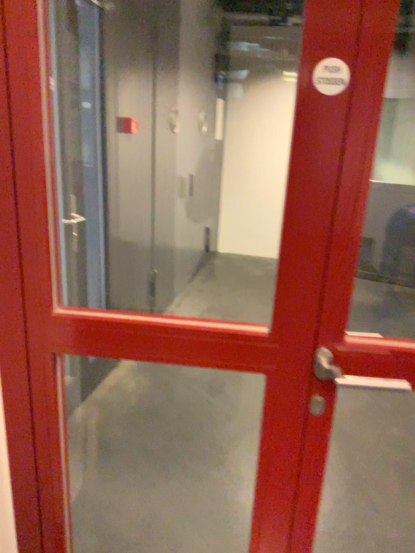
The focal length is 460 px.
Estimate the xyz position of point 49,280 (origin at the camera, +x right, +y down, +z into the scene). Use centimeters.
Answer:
(-34, 2, 99)

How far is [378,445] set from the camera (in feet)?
7.74

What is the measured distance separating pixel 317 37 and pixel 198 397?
2205 millimetres

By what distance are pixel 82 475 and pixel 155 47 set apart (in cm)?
270

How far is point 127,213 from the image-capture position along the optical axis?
290 cm

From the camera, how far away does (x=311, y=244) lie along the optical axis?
2.90 feet

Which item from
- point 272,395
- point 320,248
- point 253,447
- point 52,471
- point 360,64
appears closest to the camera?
point 360,64

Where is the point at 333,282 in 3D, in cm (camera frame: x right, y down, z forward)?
(25, 2, 89)

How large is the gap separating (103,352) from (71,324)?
94mm

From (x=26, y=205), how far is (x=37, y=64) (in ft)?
0.89

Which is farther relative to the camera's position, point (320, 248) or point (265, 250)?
point (265, 250)

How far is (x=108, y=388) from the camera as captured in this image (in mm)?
2674

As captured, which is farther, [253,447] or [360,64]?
[253,447]

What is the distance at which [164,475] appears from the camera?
2.08 meters

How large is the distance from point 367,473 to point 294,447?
139 centimetres

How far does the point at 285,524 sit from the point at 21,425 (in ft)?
2.19

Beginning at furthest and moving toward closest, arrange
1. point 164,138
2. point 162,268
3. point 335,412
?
point 162,268, point 164,138, point 335,412

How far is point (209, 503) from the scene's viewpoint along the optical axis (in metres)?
1.93

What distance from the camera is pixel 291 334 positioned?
0.95 m

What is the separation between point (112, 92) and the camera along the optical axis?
2586 millimetres

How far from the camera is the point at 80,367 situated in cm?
239

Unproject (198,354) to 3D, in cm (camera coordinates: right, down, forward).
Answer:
(-2, 18, 100)

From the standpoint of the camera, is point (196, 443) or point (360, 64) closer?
point (360, 64)
